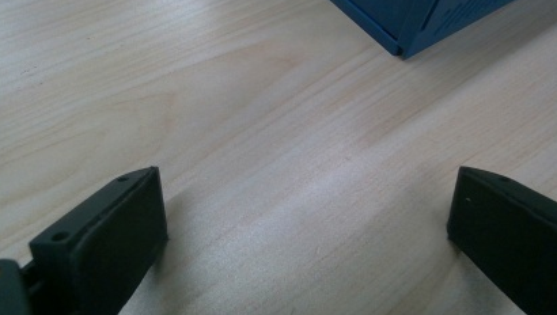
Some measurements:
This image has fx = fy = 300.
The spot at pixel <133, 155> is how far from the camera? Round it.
approximately 4 in
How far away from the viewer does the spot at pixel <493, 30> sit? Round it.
approximately 6 in
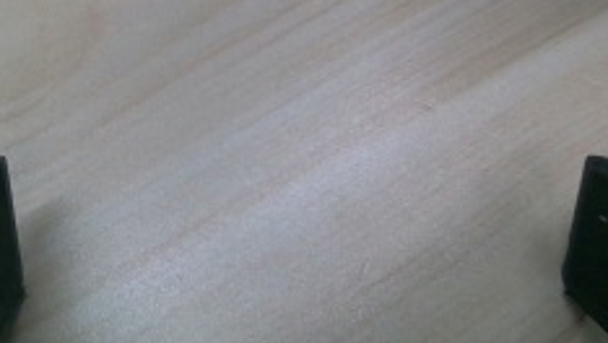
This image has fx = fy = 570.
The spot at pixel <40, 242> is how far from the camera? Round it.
approximately 4 in
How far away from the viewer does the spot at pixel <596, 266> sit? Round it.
approximately 3 in
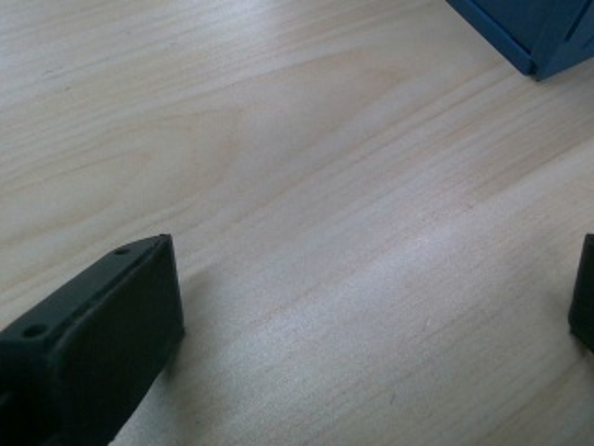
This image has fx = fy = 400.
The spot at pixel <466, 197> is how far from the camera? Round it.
approximately 4 in
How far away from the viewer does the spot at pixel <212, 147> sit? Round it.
approximately 5 in
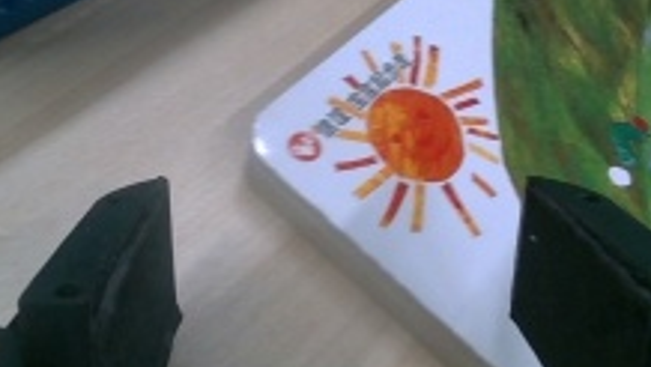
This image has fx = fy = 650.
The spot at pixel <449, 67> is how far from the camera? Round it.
approximately 6 in
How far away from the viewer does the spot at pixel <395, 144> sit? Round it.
approximately 5 in
